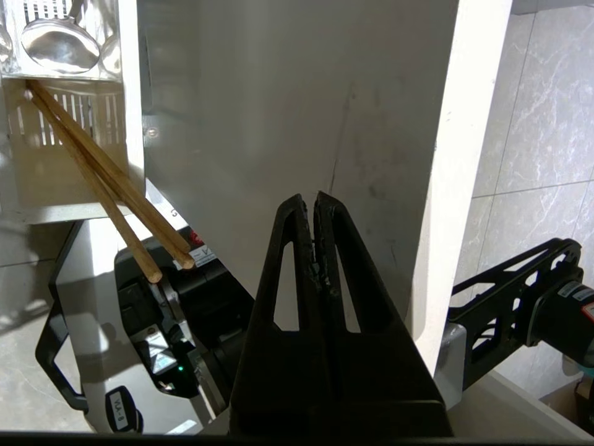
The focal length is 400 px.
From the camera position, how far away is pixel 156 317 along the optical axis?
0.761m

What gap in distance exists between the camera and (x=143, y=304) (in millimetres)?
728

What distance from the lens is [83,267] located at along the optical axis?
62.8cm

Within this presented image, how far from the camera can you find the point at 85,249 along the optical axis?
0.622m

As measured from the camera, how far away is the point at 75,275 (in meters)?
0.629

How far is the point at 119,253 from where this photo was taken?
25.43 inches

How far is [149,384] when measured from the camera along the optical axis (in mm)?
766
